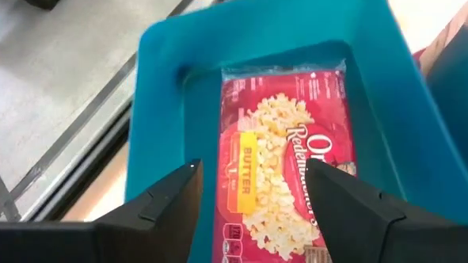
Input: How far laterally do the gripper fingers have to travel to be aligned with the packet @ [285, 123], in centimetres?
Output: Right 3.1 centimetres
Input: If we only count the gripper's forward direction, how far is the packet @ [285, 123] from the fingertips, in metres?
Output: 0.089 metres
